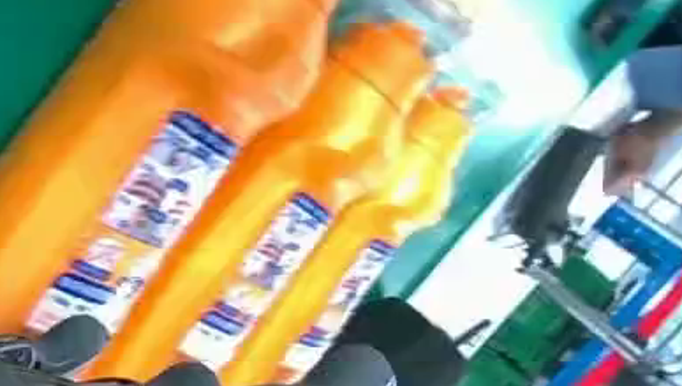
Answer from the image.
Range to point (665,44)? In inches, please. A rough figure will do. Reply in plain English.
The image puts point (665,44) at a depth of 34 inches.

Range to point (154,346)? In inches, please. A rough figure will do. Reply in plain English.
The image puts point (154,346) at a depth of 14 inches.

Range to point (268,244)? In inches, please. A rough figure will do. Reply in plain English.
The image puts point (268,244) at a depth of 15 inches.

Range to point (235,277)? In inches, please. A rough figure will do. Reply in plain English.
The image puts point (235,277) at a depth of 15 inches.

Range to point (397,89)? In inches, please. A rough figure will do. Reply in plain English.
The image puts point (397,89) at a depth of 15 inches.

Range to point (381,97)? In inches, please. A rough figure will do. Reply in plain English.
The image puts point (381,97) at a depth of 15 inches.

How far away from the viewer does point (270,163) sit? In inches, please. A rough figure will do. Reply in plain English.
The camera sees point (270,163) at a depth of 14 inches.

